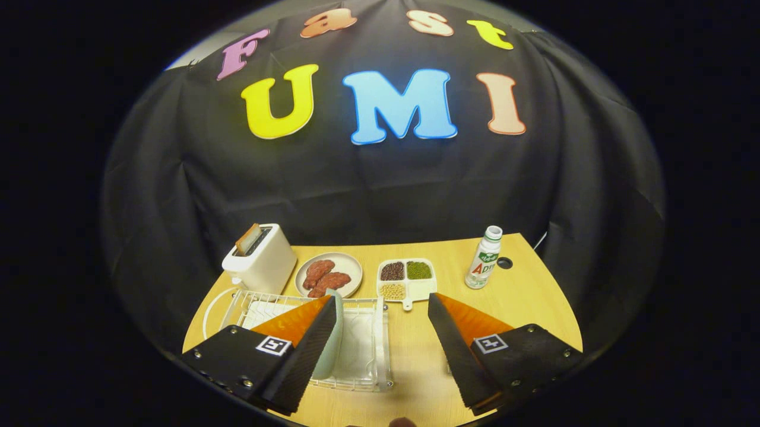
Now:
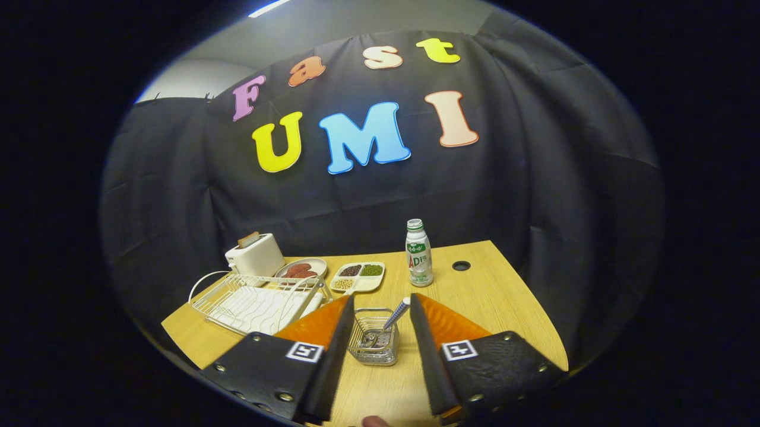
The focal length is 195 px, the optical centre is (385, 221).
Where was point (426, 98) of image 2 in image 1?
[478, 76]
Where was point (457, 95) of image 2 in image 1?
[510, 81]
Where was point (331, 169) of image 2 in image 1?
[355, 138]
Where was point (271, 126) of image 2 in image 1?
[269, 81]
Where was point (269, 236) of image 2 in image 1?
[276, 229]
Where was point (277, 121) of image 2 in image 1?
[280, 76]
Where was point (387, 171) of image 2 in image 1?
[426, 148]
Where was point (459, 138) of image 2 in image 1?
[508, 126]
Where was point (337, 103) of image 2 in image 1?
[370, 60]
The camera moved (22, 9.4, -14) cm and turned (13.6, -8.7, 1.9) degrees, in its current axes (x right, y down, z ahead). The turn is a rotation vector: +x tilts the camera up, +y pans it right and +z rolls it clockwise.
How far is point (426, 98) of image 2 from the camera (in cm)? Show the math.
Same point in image 1: (478, 76)
Lens distortion: too large to triangulate
Depth by eye ≈ 65.2 cm
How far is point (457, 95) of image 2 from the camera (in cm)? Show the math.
Same point in image 1: (510, 81)
Lens distortion: too large to triangulate
Depth by eye ≈ 61.8 cm
